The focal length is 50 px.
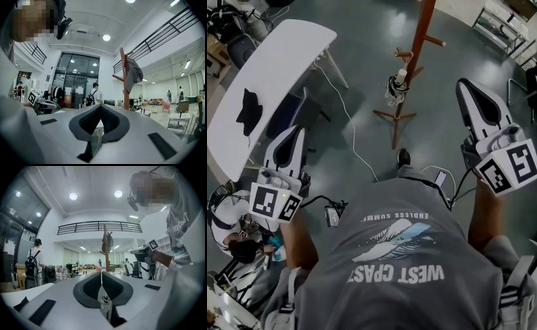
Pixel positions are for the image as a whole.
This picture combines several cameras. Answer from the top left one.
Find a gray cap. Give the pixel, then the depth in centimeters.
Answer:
(134, 73), 25.3 centimeters

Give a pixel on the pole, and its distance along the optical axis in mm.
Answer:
(125, 83), 290 mm

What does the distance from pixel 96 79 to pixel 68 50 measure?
3.540 metres

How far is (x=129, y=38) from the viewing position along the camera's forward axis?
2560 mm

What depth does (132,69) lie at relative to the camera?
25.4cm

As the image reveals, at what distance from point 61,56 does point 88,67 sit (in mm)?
2745

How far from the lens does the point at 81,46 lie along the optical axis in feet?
11.015

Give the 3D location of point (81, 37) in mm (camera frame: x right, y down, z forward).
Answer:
(-1537, -3327, 2816)

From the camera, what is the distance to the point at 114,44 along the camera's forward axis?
3448mm

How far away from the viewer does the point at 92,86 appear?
383.9 centimetres

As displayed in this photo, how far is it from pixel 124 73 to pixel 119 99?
13.842 feet

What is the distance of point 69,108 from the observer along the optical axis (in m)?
2.896

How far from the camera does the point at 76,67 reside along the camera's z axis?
12.081 feet

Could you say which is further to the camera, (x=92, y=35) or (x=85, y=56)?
(x=85, y=56)

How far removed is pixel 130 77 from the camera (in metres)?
0.257

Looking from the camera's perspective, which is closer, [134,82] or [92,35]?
[134,82]

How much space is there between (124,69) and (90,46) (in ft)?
15.298

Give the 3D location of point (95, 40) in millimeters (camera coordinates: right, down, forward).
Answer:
(-571, -3292, 3252)
